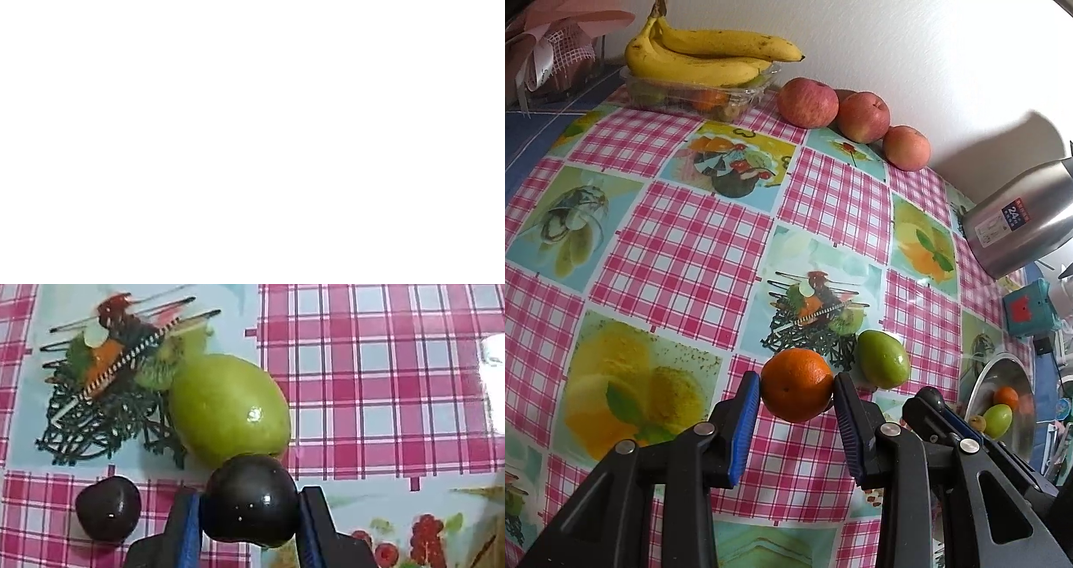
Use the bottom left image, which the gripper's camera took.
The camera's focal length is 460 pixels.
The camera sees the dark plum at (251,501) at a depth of 11 centimeters.
